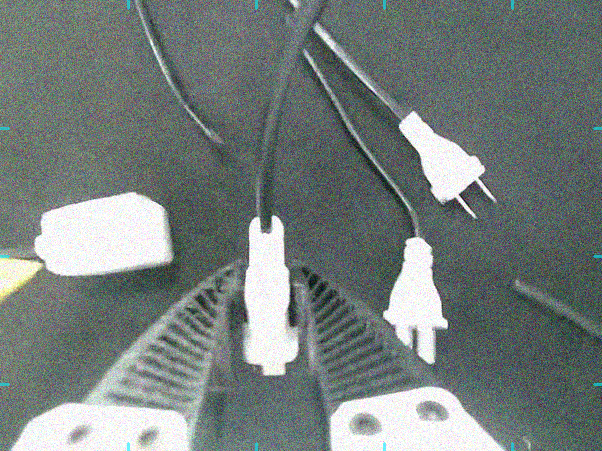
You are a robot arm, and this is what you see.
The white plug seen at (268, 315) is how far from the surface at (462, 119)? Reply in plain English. The vector from the surface at (462, 119) to the white plug seen at (268, 315) has a length of 5.9 in.
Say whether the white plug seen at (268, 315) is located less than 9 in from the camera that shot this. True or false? True.
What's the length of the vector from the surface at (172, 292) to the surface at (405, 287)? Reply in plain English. Taking depth into account, the surface at (172, 292) and the surface at (405, 287) are 4.3 in apart.
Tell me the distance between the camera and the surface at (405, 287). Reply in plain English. In this image, the depth of the surface at (405, 287) is roughly 7.5 in.
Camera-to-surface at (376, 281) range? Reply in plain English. The estimated depth of the surface at (376, 281) from the camera is 7.9 in.
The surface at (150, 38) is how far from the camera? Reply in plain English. Along the camera's viewing axis, the surface at (150, 38) is 8.8 in out.
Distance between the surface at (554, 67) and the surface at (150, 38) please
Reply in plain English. Measured in 3D, the distance from the surface at (554, 67) to the surface at (150, 38) is 8.2 in.
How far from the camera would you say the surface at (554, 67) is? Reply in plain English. The distance from the camera to the surface at (554, 67) comes out to 8.5 in.
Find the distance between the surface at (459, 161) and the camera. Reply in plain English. The surface at (459, 161) is at a depth of 7.8 in.
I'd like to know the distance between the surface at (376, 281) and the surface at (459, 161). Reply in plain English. The actual distance between the surface at (376, 281) and the surface at (459, 161) is close to 2.7 in.
